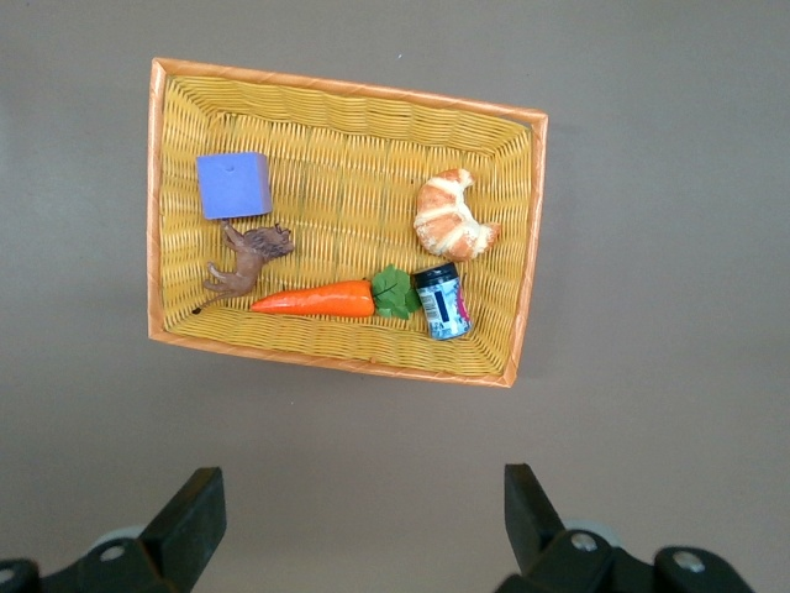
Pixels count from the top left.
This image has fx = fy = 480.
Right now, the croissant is 36.6cm from the gripper tips.
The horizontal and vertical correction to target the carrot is 4.5cm to the left and 1.7cm up.
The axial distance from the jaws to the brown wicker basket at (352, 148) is 38.9cm.
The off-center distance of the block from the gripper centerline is 15.2cm to the left.
